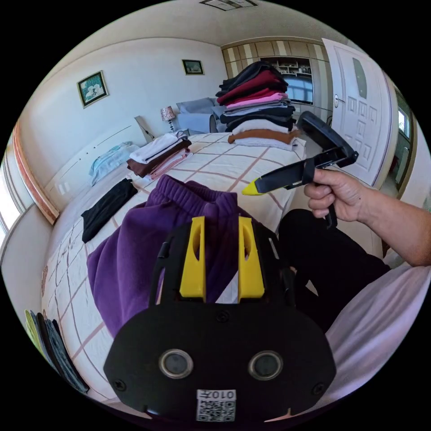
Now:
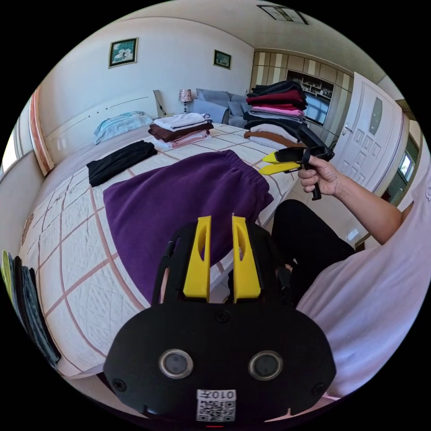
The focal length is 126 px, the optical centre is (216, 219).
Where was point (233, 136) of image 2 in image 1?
[216, 146]
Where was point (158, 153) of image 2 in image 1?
[139, 191]
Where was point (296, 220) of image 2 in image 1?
[304, 241]
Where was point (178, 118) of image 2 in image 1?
[152, 145]
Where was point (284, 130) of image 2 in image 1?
[269, 122]
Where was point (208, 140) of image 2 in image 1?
[190, 159]
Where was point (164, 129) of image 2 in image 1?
[138, 162]
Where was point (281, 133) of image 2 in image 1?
[267, 126]
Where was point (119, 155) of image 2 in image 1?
[104, 202]
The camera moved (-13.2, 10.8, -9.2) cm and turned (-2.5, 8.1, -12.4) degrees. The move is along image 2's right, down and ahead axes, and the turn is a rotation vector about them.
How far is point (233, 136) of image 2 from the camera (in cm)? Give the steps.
Match in image 1: (216, 146)
Lens distortion: too large to triangulate
Estimated depth ≈ 93.4 cm
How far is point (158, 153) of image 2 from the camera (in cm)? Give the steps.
Match in image 1: (139, 191)
Lens distortion: too large to triangulate
Estimated depth ≈ 64.9 cm
